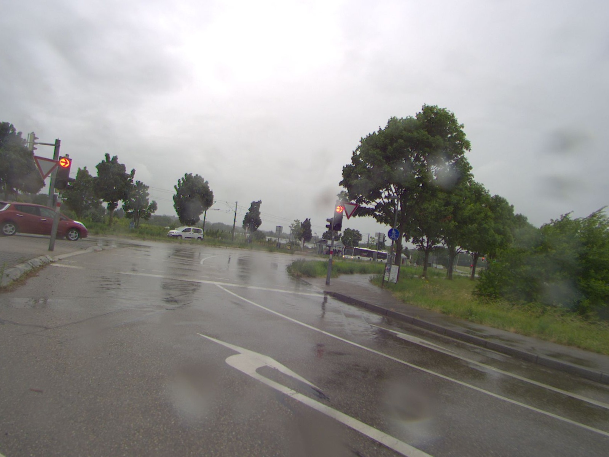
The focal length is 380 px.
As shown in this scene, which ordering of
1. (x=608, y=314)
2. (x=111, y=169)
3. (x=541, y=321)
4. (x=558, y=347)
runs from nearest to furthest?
(x=558, y=347) → (x=541, y=321) → (x=608, y=314) → (x=111, y=169)

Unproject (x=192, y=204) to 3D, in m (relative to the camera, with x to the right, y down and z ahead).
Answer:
(-15.75, -3.22, 52.08)

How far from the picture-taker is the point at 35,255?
1186 cm

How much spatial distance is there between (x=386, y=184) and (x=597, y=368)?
15439mm

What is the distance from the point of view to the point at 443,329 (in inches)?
364

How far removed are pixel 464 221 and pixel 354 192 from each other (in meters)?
9.08

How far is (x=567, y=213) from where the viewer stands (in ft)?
57.9

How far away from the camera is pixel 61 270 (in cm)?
982

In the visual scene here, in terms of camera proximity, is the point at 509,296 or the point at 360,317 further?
the point at 509,296

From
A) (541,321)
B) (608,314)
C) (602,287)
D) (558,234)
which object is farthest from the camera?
(558,234)

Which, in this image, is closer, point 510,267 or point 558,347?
point 558,347

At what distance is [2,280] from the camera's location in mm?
6364

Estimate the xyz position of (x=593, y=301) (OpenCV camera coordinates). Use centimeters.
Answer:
(1171, 286, 1564)

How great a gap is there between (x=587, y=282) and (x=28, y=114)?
2227 cm

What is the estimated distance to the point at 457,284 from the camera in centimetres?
3381

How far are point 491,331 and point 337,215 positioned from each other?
8092mm

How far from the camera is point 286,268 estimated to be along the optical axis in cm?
2337

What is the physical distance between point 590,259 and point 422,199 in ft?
25.7

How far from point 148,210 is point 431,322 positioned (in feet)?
206

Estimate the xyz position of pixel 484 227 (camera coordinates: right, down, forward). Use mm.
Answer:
(15903, -28, 33891)

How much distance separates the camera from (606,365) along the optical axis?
7692 mm

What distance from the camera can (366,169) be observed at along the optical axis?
2180 centimetres

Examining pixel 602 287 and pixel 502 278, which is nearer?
pixel 602 287
